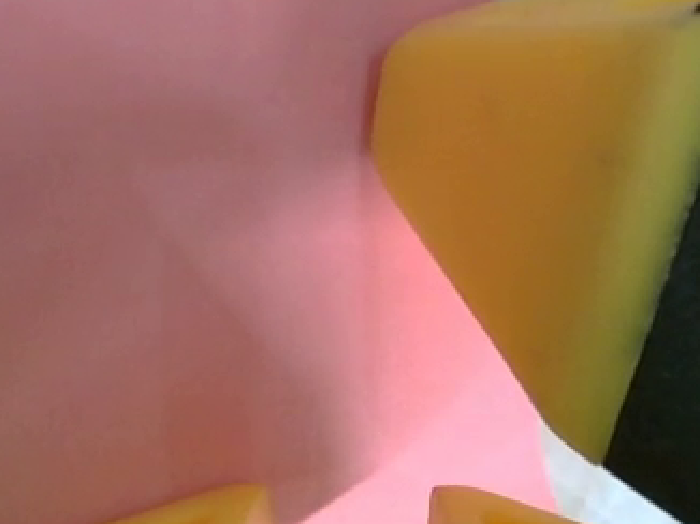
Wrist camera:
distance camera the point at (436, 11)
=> It's about 9.2 cm away.
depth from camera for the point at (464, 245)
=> I'd say 7.2 cm.
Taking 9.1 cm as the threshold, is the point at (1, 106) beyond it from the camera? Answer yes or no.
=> No
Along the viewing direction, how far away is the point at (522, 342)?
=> The depth is 6.5 cm.
